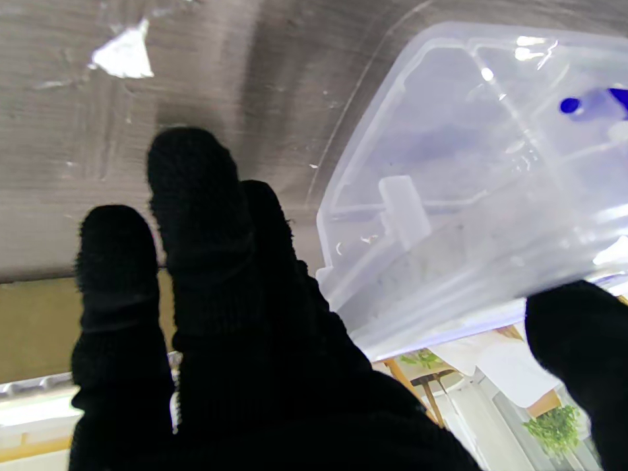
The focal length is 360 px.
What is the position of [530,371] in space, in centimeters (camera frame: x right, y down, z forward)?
(37.1, 23.5, 64.2)

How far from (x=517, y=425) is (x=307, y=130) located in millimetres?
628

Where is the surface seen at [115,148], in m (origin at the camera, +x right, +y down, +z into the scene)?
(-0.064, -0.028, 0.111)

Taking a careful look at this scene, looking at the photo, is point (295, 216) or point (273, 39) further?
point (295, 216)

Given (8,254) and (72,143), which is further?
(8,254)

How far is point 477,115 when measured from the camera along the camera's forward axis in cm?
14.3

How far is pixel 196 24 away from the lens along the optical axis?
3.32 inches

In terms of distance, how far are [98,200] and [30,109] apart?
46 millimetres

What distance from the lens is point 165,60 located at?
0.090m

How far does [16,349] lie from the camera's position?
0.156 meters

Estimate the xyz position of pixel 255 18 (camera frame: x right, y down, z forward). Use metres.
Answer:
(-0.015, -0.054, 0.087)

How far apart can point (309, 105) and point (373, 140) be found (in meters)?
0.040

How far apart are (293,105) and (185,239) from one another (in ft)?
0.214

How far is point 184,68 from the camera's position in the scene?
3.69 inches

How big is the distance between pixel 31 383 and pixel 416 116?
0.198 m

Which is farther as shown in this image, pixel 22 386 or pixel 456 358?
pixel 456 358

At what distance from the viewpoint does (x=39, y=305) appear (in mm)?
169

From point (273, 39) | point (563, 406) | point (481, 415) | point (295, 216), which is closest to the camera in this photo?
point (273, 39)

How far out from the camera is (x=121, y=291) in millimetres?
91

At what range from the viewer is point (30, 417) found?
18.9cm

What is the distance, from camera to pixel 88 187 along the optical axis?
123 millimetres

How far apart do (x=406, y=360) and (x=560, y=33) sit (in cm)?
49.4

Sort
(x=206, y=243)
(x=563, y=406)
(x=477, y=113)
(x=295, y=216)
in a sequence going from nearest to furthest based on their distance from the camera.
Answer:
(x=206, y=243) < (x=477, y=113) < (x=295, y=216) < (x=563, y=406)
